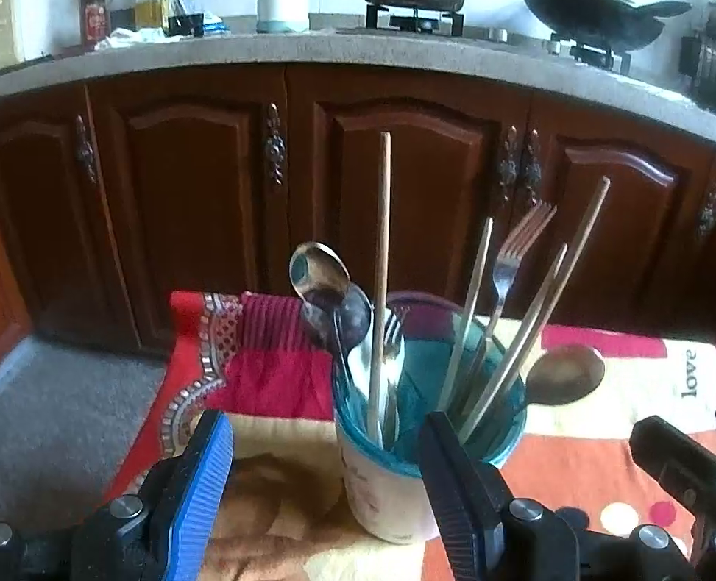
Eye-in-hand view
farther from camera (point (142, 235) vs point (146, 54)): Point (142, 235)
which farther point (360, 411) or the speckled grey countertop @ (197, 55): The speckled grey countertop @ (197, 55)
point (492, 388) or point (457, 446) in front: Point (457, 446)
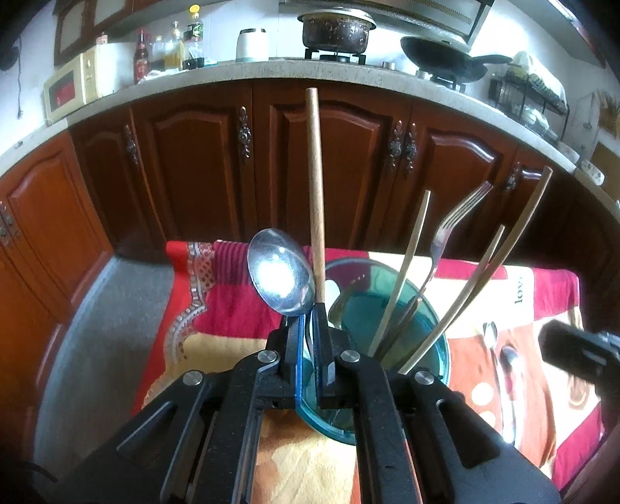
farther from camera (point (469, 381) vs the fork @ (449, 226)): Point (469, 381)
which farther point (392, 297) or point (287, 285): Point (392, 297)
point (180, 129) or the metal spoon @ (281, 281) in front: The metal spoon @ (281, 281)
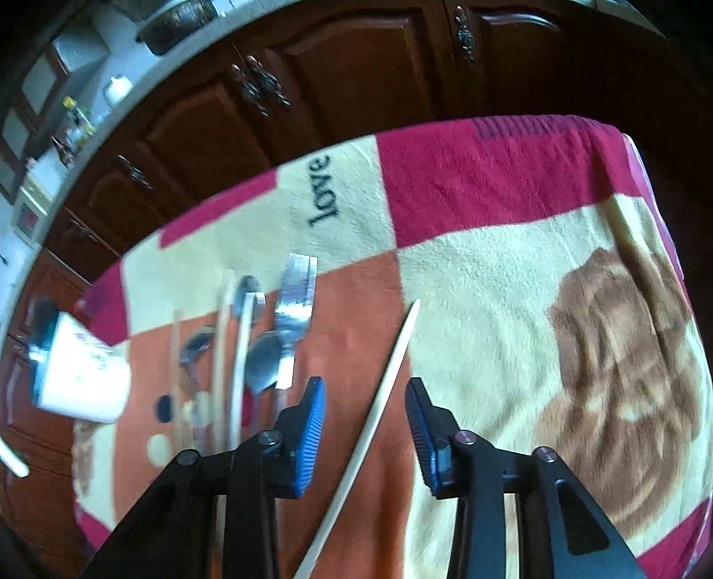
farther from camera (the pale chopstick @ (401, 348) vs the smaller spoon @ (196, 348)): The smaller spoon
which farther point (337, 342) or point (289, 456): Point (337, 342)
point (317, 135) or the fork @ (294, 307) in front: The fork @ (294, 307)
